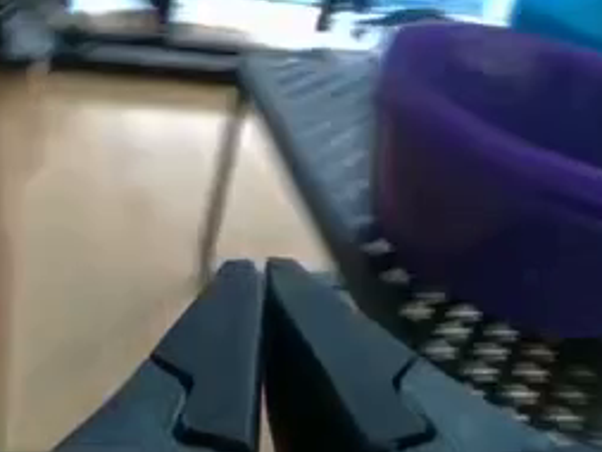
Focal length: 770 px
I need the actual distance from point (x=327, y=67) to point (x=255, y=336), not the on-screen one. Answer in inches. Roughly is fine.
Roughly 13 in

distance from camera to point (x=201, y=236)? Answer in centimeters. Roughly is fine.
Roughly 49 cm

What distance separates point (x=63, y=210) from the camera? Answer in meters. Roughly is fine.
Roughly 0.47 m

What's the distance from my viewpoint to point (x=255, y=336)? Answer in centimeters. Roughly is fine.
Roughly 8 cm

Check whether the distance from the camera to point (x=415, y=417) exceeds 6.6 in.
No

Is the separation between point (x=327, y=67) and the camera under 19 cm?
No

